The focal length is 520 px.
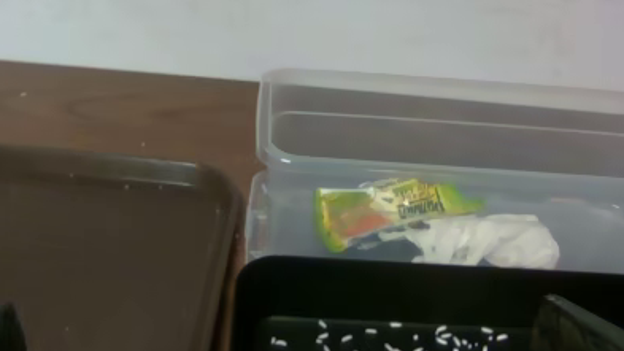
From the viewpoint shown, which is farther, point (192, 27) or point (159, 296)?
point (192, 27)

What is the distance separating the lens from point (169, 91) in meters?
0.572

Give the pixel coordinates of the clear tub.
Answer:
(478,143)

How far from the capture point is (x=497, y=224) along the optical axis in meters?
0.354

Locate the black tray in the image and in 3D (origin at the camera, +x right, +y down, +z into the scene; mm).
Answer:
[399,288], at (51, 66, 311)

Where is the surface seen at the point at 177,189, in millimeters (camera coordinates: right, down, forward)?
(-109, 11, 409)

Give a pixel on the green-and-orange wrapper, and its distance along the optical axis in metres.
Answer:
(391, 210), 0.361 metres

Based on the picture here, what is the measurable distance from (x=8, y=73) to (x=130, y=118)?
0.614ft

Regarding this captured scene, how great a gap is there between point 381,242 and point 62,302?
20.5cm

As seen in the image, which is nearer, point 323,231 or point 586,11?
point 323,231

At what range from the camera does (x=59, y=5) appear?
566mm

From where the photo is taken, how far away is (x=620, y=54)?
0.608 metres

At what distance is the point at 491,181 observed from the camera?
1.034 feet

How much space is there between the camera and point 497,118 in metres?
0.408

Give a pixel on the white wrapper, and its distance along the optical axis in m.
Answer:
[486,242], 0.353 m

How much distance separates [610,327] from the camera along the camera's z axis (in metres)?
0.084

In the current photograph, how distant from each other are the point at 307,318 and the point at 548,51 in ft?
1.499

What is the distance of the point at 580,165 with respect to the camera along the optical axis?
431 mm

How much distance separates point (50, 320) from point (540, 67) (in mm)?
569

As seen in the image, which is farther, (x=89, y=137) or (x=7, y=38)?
(x=7, y=38)

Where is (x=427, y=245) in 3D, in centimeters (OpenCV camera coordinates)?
(7.6, 4.6, 35.1)
